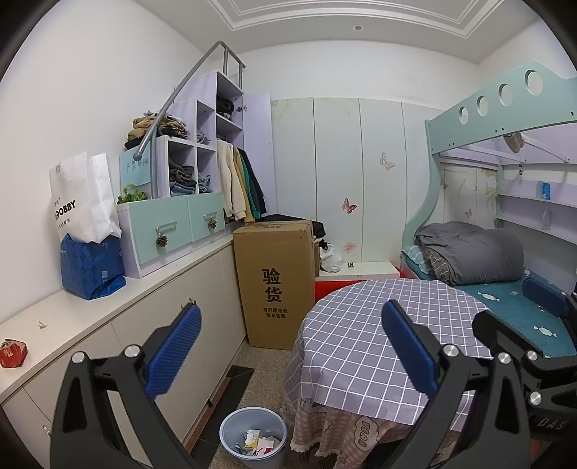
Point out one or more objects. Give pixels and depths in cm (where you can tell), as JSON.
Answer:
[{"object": "small red packet", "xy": [13, 353]}, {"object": "light blue waste bin", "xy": [253, 435]}, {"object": "white paper bag", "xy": [83, 198]}, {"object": "tall cardboard box", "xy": [276, 281], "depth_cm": 129.3}, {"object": "blue bag", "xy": [92, 265]}, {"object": "long white cabinet", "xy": [207, 317], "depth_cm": 99.8}]

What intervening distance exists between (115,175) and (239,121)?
46.82 inches

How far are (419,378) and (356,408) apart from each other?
32.8 cm

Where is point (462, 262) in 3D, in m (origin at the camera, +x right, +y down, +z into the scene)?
(1.104, 0.132, 1.099)

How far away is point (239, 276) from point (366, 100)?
177.0 cm

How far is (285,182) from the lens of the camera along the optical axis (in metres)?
1.85

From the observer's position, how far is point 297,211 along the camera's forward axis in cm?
189.7

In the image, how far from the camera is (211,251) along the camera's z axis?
42.25 inches

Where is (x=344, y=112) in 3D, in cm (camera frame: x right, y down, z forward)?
(46.4, -111.4, 163.6)

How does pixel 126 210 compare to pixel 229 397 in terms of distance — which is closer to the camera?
pixel 126 210

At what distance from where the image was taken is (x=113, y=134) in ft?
2.62

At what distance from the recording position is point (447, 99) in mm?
1399

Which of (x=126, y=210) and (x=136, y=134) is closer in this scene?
(x=126, y=210)

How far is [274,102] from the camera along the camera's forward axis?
5.583 feet

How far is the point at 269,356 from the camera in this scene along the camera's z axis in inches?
52.55

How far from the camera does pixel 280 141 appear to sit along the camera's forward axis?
5.834 feet

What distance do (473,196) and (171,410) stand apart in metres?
2.66

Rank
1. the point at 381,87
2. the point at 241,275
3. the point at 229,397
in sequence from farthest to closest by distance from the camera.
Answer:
the point at 381,87, the point at 241,275, the point at 229,397
